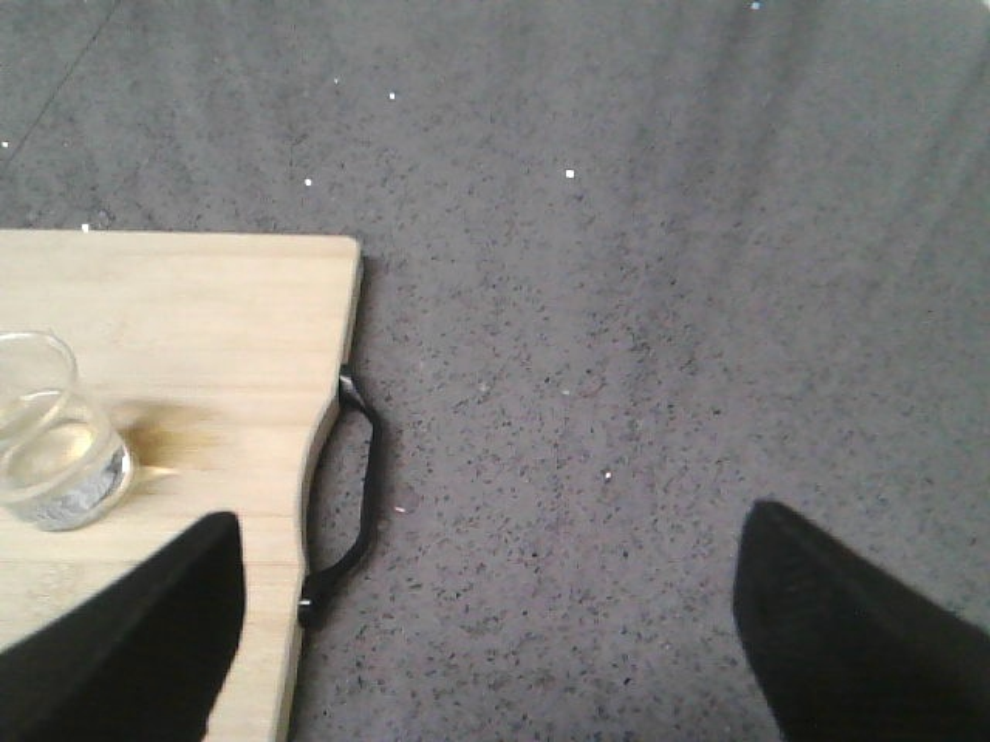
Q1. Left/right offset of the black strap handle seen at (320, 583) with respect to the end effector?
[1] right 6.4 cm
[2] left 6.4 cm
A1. [2]

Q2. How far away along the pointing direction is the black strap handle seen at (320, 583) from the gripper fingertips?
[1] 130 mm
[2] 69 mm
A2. [1]

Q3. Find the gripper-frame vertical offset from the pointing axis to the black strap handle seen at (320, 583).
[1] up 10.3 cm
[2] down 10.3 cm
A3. [2]

